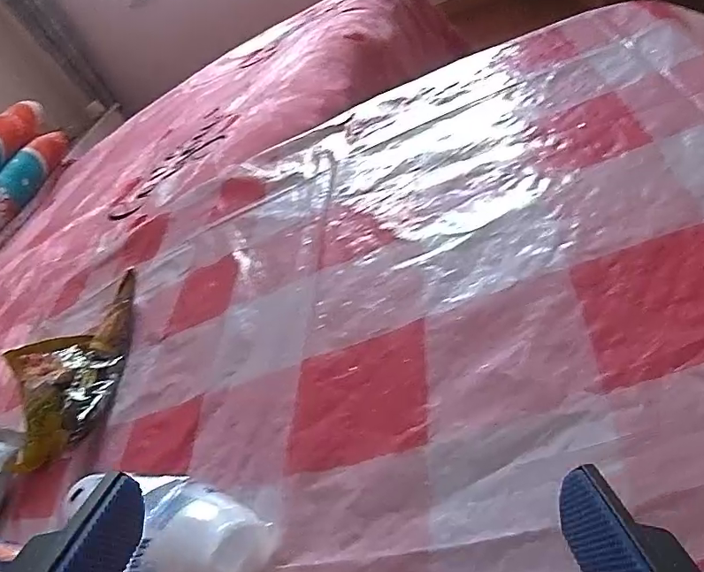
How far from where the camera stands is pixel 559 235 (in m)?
0.194

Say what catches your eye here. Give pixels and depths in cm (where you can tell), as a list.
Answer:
- red-and-white checked plastic bag (529,307): 18.0 cm
- clear white plastic packet (202,537)
- yellow-green snack wrapper (69,377): 30.3 cm
- pink bed (264,95)

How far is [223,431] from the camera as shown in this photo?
8.72 inches

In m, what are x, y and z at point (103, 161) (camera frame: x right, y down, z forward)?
(-0.766, -0.397, 1.538)

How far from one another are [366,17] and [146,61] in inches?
79.55

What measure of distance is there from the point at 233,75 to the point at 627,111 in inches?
48.33

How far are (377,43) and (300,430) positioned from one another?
0.976 m

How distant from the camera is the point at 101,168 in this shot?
4.772ft

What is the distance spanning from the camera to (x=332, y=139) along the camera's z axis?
0.370 m

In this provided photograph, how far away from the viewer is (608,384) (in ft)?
0.473

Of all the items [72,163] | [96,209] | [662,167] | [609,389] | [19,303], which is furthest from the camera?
[72,163]

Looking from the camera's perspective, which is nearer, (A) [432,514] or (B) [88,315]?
(A) [432,514]

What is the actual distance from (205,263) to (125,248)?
6.37 inches

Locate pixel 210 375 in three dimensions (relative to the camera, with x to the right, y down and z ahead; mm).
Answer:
(-68, 42, 254)

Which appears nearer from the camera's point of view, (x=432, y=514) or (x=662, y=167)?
(x=432, y=514)

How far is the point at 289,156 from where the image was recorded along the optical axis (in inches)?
15.31

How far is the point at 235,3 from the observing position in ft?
7.798

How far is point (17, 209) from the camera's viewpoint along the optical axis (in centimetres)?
181.3
